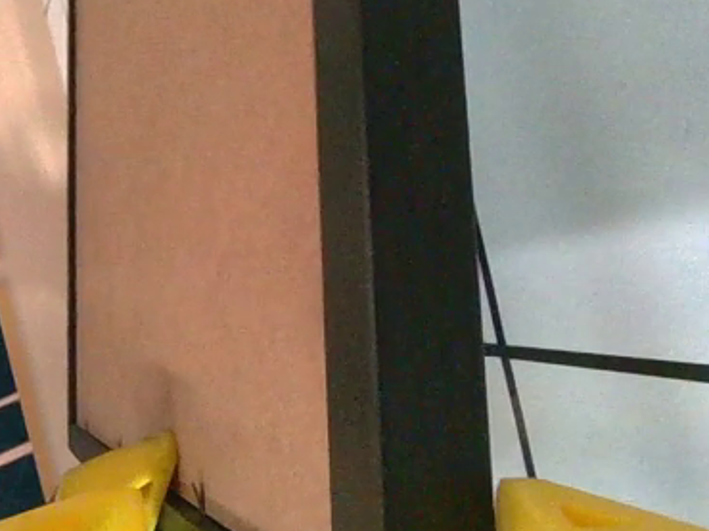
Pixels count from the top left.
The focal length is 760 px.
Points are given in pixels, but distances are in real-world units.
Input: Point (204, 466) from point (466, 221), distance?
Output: 0.101 m
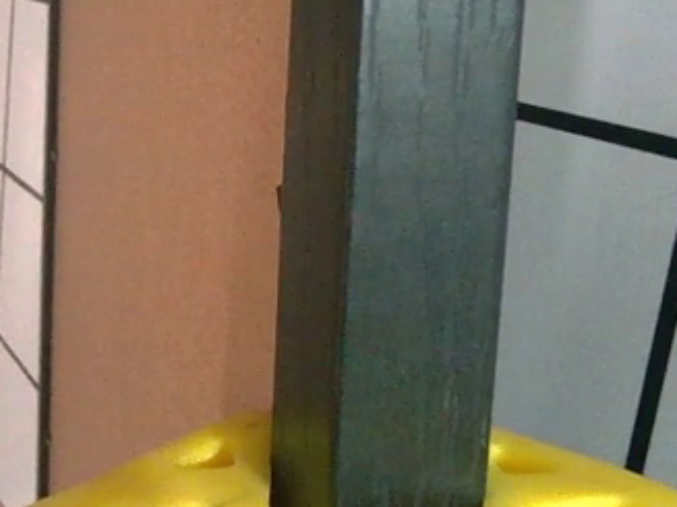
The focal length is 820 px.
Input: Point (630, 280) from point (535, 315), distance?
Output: 0.024 m
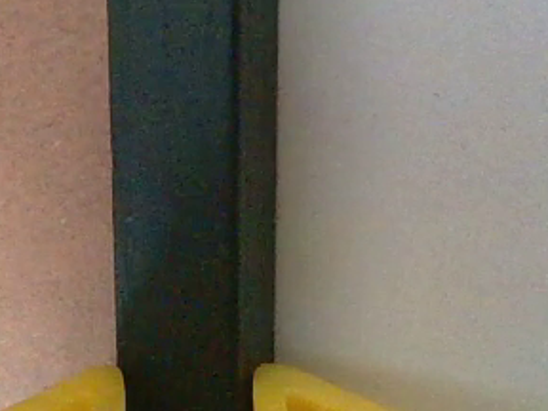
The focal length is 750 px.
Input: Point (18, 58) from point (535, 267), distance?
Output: 0.069 m
